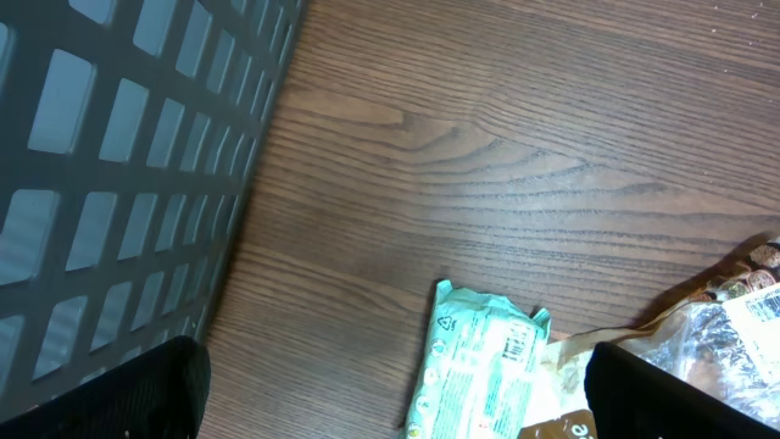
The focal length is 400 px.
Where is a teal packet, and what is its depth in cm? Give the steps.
Location: (485, 342)
Edge pixels: (425, 359), (531, 385)
Size in the image = √((531 - 425)² + (385 - 359)²) = 109 px
Physical size ≈ 7.1 cm
Distance from the camera = focal length · physical size / size in the image = 400 · 7.1 / 109 = 26.1 cm
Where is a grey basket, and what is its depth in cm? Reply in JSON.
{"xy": [141, 79], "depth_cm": 13.0}
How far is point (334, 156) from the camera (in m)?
0.285
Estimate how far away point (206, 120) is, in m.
0.185
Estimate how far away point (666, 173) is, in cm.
26.9
